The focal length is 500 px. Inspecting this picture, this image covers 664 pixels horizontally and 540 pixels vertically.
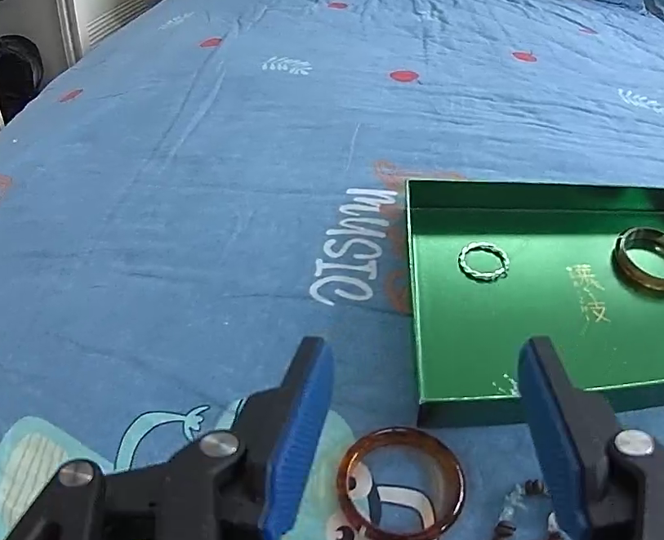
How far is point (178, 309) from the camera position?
0.389 m

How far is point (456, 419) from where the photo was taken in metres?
0.295

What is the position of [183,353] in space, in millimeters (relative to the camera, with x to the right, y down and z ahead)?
(-112, 63, 360)

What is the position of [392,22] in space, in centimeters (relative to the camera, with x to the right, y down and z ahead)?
(10.6, -48.5, 89.8)

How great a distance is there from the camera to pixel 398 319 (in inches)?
14.43

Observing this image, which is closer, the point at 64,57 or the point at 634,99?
the point at 634,99

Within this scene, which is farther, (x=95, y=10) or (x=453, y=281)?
(x=95, y=10)

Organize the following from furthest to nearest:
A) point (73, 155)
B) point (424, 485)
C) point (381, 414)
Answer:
point (73, 155) > point (381, 414) > point (424, 485)

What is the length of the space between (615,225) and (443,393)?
25.3cm

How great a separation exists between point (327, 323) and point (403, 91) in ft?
1.339

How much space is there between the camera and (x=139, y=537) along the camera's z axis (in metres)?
0.077

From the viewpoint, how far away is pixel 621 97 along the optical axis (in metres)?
0.657

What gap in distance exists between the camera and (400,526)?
10.48 inches

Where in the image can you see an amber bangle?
[402, 484]

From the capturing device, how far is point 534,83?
67.3 centimetres

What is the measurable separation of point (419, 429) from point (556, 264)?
0.191 m

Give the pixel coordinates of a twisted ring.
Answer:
(483, 260)

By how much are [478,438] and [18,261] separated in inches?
17.80

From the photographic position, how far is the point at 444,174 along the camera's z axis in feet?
1.637
